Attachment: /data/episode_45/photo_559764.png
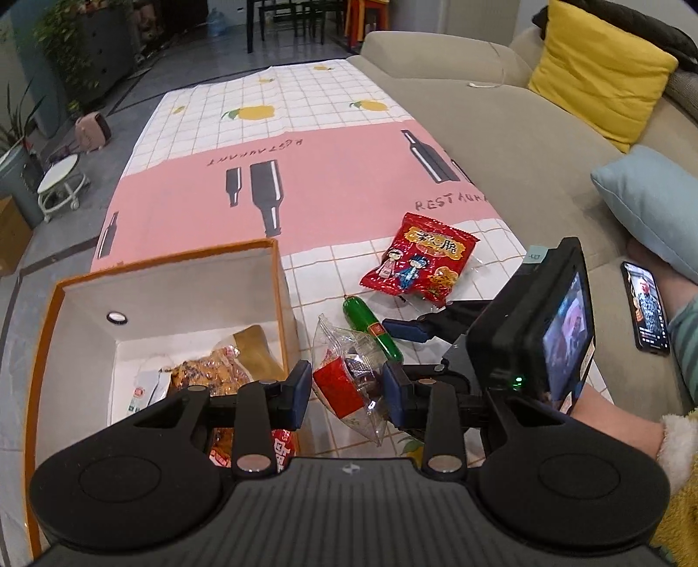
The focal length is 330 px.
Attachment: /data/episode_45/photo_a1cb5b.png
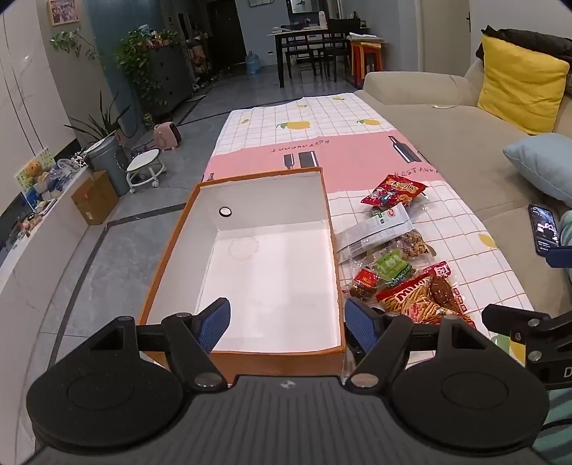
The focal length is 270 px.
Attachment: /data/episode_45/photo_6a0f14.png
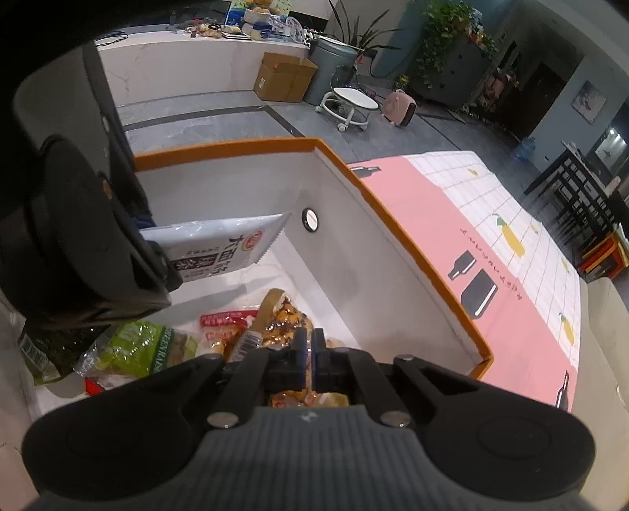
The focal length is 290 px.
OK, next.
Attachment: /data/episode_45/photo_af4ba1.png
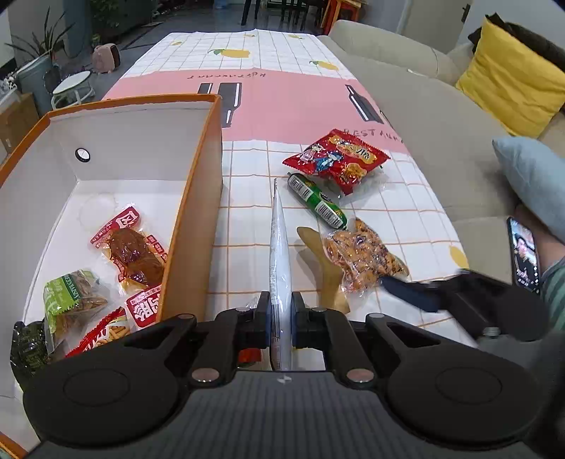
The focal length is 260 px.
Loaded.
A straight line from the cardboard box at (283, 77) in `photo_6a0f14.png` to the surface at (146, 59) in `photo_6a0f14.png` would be 0.696 m long.
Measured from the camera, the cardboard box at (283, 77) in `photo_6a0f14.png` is 1.276 m away.
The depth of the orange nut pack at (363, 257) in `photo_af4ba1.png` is 0.236 m.
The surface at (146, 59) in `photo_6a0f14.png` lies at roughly 0.883 m from the camera.
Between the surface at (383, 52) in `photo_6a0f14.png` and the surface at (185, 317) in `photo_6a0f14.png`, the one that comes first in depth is the surface at (185, 317) in `photo_6a0f14.png`.
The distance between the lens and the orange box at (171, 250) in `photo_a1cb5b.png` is 0.333 m.
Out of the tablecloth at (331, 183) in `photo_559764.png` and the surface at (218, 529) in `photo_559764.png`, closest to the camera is the surface at (218, 529) in `photo_559764.png`.
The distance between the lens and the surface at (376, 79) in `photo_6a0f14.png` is 2.277 m.
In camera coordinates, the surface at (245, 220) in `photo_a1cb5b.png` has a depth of 0.489 m.
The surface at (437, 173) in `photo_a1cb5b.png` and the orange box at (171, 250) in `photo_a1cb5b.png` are 0.580 m apart.
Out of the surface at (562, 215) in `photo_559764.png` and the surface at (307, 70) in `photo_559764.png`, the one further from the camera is the surface at (307, 70) in `photo_559764.png`.
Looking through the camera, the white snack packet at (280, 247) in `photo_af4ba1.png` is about 0.150 m away.
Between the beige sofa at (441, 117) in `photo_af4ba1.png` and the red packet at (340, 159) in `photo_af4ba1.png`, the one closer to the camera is the red packet.
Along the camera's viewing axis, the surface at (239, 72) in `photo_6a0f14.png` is 1.241 m out.
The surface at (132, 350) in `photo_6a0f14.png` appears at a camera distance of 0.151 m.
